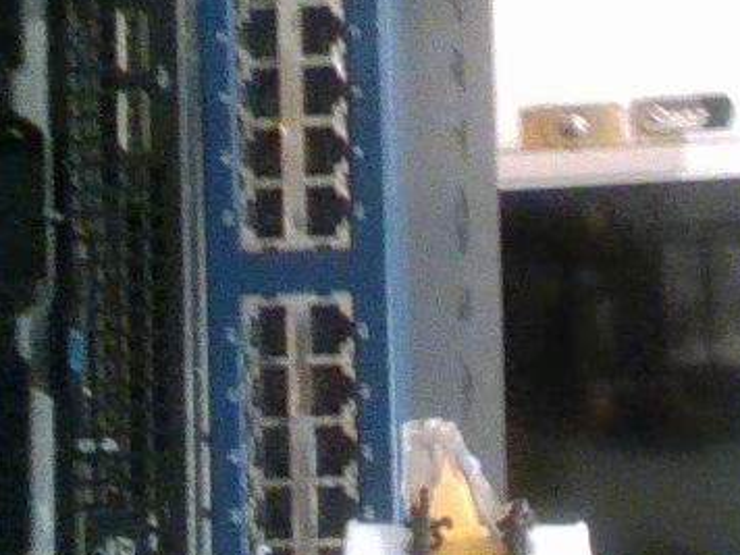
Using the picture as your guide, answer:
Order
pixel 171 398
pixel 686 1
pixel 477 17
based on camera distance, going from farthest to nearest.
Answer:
1. pixel 686 1
2. pixel 477 17
3. pixel 171 398

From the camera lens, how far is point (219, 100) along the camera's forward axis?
11.87 inches

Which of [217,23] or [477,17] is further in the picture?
[477,17]

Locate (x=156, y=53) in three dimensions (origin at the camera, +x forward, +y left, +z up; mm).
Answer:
(298, 49, 52)

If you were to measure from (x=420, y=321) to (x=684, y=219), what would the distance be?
1.494 ft

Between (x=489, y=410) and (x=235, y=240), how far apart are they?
18.5 centimetres

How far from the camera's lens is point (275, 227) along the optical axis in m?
0.300

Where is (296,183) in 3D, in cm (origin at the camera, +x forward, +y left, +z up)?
(30.0, 1.7, 2.2)

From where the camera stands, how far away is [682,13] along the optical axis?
2.400 ft

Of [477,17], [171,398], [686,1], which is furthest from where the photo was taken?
[686,1]

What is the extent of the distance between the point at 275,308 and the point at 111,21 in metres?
0.076

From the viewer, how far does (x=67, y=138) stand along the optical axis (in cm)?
30.0

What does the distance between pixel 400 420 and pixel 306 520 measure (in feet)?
0.104

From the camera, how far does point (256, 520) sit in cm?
30.1

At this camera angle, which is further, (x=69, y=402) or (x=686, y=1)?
(x=686, y=1)

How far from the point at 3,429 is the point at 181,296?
5.0cm

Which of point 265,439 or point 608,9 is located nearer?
point 265,439

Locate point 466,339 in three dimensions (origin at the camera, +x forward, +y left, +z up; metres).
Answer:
(0.407, -0.031, -0.020)

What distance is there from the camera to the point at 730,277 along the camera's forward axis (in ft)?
2.443

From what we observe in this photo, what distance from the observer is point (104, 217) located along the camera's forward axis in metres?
0.299

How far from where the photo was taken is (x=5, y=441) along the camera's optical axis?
0.980 ft

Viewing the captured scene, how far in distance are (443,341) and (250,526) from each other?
9.0 centimetres

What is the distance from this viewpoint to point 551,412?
775 millimetres
